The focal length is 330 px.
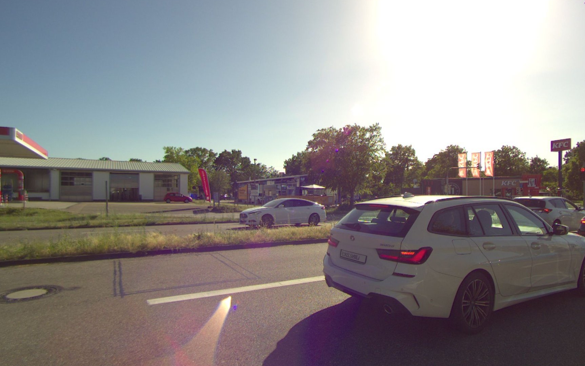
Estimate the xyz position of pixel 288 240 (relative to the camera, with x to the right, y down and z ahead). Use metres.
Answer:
(-0.11, 1.58, 9.59)

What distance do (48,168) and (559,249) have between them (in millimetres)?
56776

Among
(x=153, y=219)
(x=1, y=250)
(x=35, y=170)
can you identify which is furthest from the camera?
(x=35, y=170)

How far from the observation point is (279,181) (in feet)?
167

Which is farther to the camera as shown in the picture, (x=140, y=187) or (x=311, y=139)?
(x=140, y=187)

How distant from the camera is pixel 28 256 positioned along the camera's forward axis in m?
6.84

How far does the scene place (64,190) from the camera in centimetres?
4841

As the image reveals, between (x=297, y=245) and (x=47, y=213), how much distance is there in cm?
2099

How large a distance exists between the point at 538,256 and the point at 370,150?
97.9ft

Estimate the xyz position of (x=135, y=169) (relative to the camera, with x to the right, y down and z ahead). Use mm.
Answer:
(-23962, -2040, 52210)

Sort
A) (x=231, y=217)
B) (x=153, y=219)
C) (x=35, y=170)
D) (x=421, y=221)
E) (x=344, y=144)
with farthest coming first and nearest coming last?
1. (x=35, y=170)
2. (x=344, y=144)
3. (x=231, y=217)
4. (x=153, y=219)
5. (x=421, y=221)

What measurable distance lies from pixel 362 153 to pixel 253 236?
25348 mm

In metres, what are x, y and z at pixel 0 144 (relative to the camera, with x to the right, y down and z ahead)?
(-26.79, -3.41, 31.96)

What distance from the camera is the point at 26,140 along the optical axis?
3146cm

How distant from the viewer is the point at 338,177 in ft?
106

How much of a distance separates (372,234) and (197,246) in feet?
19.4

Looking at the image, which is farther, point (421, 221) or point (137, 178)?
point (137, 178)

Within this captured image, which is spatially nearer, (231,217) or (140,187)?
(231,217)

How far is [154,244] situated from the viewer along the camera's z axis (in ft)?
26.6

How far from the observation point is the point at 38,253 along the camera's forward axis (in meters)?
7.11

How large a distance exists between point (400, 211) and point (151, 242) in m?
6.61

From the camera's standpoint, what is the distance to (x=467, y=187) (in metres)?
73.7

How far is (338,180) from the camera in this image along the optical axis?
3241 centimetres
